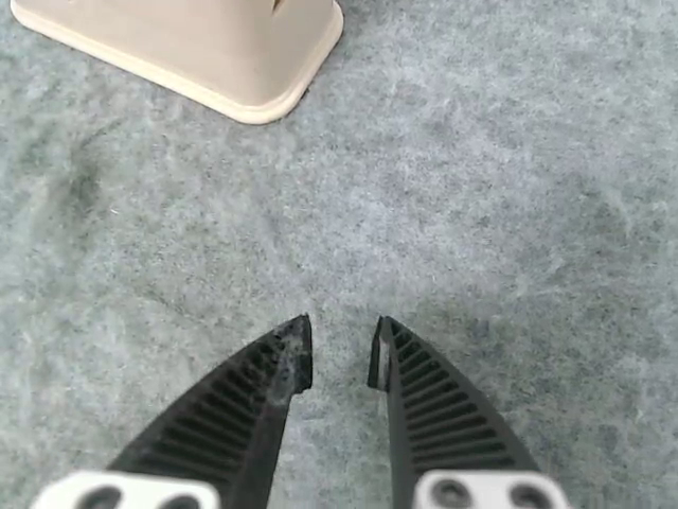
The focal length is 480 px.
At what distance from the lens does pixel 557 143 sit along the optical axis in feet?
0.62

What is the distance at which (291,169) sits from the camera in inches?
7.31

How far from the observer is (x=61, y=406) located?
6.12 inches

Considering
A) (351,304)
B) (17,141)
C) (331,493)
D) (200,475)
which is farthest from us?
(17,141)

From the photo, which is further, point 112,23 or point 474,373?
point 112,23

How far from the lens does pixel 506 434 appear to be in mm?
86

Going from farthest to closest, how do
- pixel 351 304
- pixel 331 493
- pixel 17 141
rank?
1. pixel 17 141
2. pixel 351 304
3. pixel 331 493

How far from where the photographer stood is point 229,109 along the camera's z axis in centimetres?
18.9

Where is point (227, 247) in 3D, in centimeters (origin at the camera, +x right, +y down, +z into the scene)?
(-4.5, -0.3, 17.5)

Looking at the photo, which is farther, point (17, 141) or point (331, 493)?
point (17, 141)

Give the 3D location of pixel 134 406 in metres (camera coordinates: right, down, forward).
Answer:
(-0.070, 0.049, 0.155)

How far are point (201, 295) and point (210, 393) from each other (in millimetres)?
80

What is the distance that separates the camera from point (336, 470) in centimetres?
14.8

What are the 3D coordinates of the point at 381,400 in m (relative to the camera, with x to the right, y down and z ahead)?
(0.011, 0.047, 0.155)

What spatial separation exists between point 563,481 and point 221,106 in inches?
7.00

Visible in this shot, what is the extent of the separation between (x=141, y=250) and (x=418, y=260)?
10.1cm

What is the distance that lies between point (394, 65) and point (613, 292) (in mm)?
123

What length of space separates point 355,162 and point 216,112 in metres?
0.06

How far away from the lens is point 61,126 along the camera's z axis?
0.630ft

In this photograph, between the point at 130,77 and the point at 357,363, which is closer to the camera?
the point at 357,363

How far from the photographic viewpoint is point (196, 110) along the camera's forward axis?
194 millimetres

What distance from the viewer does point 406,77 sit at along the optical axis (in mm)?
200

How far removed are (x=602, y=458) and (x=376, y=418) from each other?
0.232 feet
